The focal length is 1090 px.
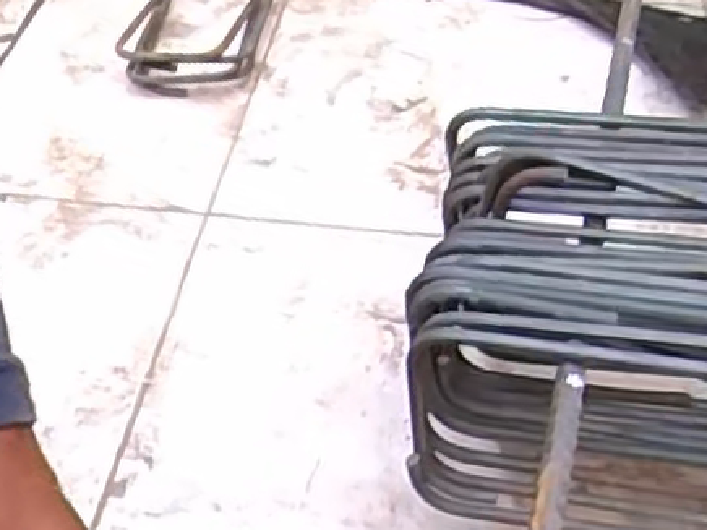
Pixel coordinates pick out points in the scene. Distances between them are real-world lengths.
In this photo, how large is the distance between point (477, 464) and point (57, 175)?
46.7 cm

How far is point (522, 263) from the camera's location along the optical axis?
50.0cm

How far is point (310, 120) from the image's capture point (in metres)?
0.901

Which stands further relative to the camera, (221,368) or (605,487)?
(221,368)

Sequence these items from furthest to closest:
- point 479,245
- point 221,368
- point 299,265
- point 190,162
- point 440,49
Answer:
point 440,49 → point 190,162 → point 299,265 → point 221,368 → point 479,245

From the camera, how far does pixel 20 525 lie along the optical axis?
27.3 cm

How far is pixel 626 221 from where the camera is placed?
1.697 feet

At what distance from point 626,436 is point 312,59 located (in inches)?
21.59

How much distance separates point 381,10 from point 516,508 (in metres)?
0.644

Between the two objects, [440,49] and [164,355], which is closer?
[164,355]

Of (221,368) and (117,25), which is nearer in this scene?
(221,368)

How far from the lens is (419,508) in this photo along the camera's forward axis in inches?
24.56

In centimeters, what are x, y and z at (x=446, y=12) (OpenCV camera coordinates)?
(9.0, -24.5, 104.8)

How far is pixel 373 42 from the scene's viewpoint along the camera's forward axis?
39.42 inches

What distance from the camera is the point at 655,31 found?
3.253ft

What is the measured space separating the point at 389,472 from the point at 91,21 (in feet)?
1.915

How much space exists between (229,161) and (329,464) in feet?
1.010

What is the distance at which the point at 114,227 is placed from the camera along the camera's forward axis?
0.807 m

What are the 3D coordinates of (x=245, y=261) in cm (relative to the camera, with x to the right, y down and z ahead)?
(-7.8, -0.2, 78.2)

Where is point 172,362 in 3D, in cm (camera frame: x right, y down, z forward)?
(-11.7, 6.3, 70.7)

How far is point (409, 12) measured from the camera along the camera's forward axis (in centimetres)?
104.8

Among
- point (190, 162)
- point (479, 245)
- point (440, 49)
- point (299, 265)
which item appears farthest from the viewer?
point (440, 49)

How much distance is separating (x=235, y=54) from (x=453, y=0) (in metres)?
0.254
